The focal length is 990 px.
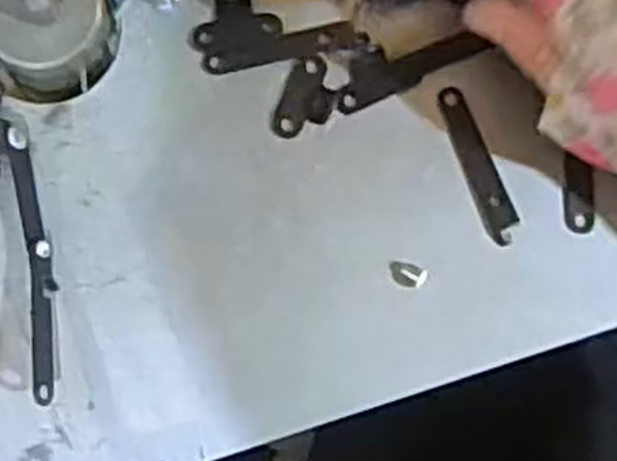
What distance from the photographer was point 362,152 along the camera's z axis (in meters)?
0.326

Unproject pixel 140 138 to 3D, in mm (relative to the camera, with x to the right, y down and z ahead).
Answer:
(-55, -30, 320)

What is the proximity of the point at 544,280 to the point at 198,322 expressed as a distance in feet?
0.365

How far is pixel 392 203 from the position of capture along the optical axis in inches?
12.78

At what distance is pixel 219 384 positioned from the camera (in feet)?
1.030

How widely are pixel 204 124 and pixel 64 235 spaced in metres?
0.058

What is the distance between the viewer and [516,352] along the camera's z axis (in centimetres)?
31.8

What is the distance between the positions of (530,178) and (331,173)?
0.213 feet

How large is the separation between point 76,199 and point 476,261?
130 mm

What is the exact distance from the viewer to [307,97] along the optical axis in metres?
0.325

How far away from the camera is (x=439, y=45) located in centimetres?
33.0

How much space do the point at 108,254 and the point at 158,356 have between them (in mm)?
37

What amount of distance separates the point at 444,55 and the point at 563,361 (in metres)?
0.231

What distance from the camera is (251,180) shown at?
0.321m

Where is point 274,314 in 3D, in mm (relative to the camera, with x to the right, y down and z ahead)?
(-11, 27, 316)

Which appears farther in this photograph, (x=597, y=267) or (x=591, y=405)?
(x=591, y=405)

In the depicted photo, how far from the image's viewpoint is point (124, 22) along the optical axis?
32.4 cm

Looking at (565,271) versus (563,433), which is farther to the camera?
(563,433)

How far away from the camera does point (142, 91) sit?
1.059 ft

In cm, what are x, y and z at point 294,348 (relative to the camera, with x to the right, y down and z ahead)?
(-0.4, 3.8, 31.5)
